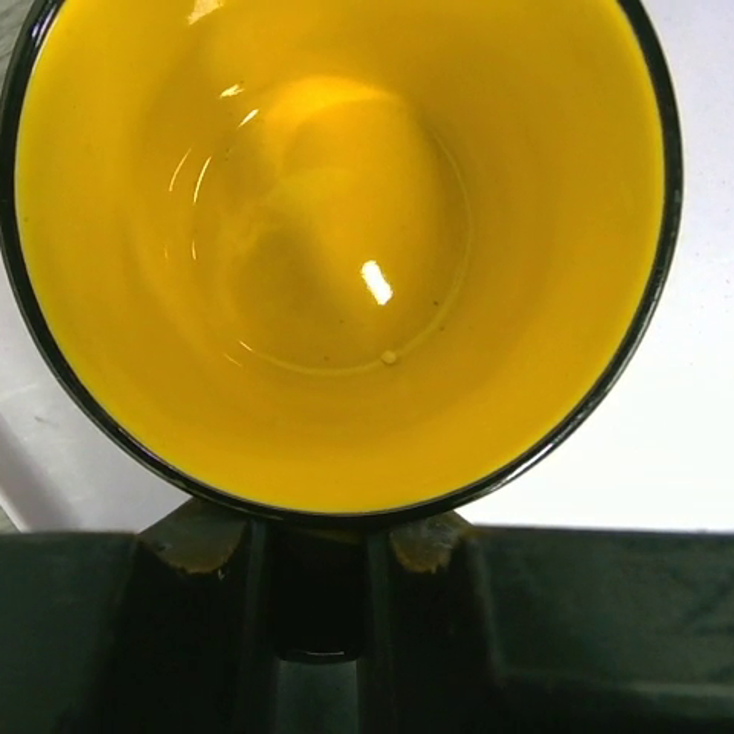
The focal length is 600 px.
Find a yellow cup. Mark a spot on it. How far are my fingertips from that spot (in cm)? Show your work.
Where the fingertips would meet: pixel (317, 437), depth ≈ 14.9 cm
Yellow cup: pixel (337, 251), depth ≈ 14.7 cm
Ahead = object depth − fingertip depth = 14.7 − 14.9 = -0.2 cm
Right of the fingertips ≈ 0.5 cm
Down from the fingertips ≈ -4.6 cm
Straight-line distance = √(ahead² + right² + down²) = √((-0.2)² + 0.5² + (-4.6)²) = 4.6 cm
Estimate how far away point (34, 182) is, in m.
0.081
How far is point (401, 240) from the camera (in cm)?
14.6
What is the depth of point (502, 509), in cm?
19.9
